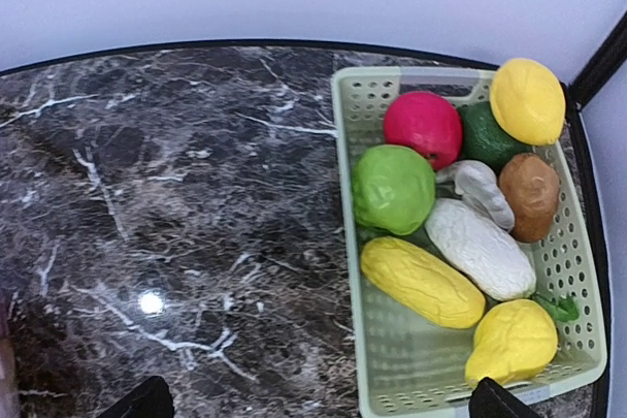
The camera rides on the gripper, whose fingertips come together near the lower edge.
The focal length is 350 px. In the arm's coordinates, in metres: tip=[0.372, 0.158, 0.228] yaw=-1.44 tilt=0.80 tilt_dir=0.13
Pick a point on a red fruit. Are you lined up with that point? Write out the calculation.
Red fruit: pixel (420, 122)
Where the gripper would land if lowered vertically: (323, 366)
Gap right in the picture: about 0.087 m
Gap up in the picture: about 0.201 m
Picture right, in the arm's axes = (cos(yaw), sin(yaw)) = (cos(-1.44), sin(-1.44)) = (0.130, -0.991)
Picture up, in the arm's axes = (-sin(yaw), cos(yaw)) = (0.991, 0.130)
Move = gap right * picture right + gap up * picture up = 0.087 * (0.130, -0.991) + 0.201 * (0.991, 0.130) = (0.211, -0.060) m
Goal = tip + move = (0.372, 0.158) + (0.211, -0.060) = (0.583, 0.098) m
Distance to move = sqrt(0.211^2 + (-0.060)^2) = 0.219 m
Lined up (within 0.02 m)? 0.219 >= 0.02, so no
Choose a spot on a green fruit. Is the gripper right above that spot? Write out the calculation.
Green fruit: pixel (393, 181)
Where the gripper would land if lowered vertically: (323, 366)
Gap right in the picture: about 0.056 m
Gap up in the picture: about 0.141 m
Picture right, in the arm's axes = (cos(yaw), sin(yaw)) = (cos(-1.44), sin(-1.44)) = (0.130, -0.991)
Picture up, in the arm's axes = (-sin(yaw), cos(yaw)) = (0.991, 0.130)
Move = gap right * picture right + gap up * picture up = 0.056 * (0.130, -0.991) + 0.141 * (0.991, 0.130) = (0.147, -0.037) m
Goal = tip + move = (0.372, 0.158) + (0.147, -0.037) = (0.519, 0.121) m
Distance to move = sqrt(0.147^2 + (-0.037)^2) = 0.152 m
Lined up (within 0.02 m)? 0.152 >= 0.02, so no
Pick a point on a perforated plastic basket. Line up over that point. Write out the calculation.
Perforated plastic basket: pixel (410, 359)
Where the gripper would land if lowered vertically: (323, 366)
Gap right in the picture: about 0.078 m
Gap up in the picture: about 0.003 m
Picture right, in the arm's axes = (cos(yaw), sin(yaw)) = (cos(-1.44), sin(-1.44)) = (0.130, -0.991)
Picture up, in the arm's axes = (-sin(yaw), cos(yaw)) = (0.991, 0.130)
Move = gap right * picture right + gap up * picture up = 0.078 * (0.130, -0.991) + 0.003 * (0.991, 0.130) = (0.013, -0.077) m
Goal = tip + move = (0.372, 0.158) + (0.013, -0.077) = (0.385, 0.081) m
Distance to move = sqrt(0.013^2 + (-0.077)^2) = 0.078 m
Lined up before the move (within 0.02 m)? 0.078 >= 0.02, so no
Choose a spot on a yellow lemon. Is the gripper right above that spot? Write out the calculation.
Yellow lemon: pixel (528, 103)
Where the gripper would land if lowered vertically: (323, 366)
Gap right in the picture: about 0.172 m
Gap up in the picture: about 0.193 m
Picture right, in the arm's axes = (cos(yaw), sin(yaw)) = (cos(-1.44), sin(-1.44)) = (0.130, -0.991)
Picture up, in the arm's axes = (-sin(yaw), cos(yaw)) = (0.991, 0.130)
Move = gap right * picture right + gap up * picture up = 0.172 * (0.130, -0.991) + 0.193 * (0.991, 0.130) = (0.214, -0.145) m
Goal = tip + move = (0.372, 0.158) + (0.214, -0.145) = (0.586, 0.013) m
Distance to move = sqrt(0.214^2 + (-0.145)^2) = 0.258 m
Lined up (within 0.02 m)? 0.258 >= 0.02, so no
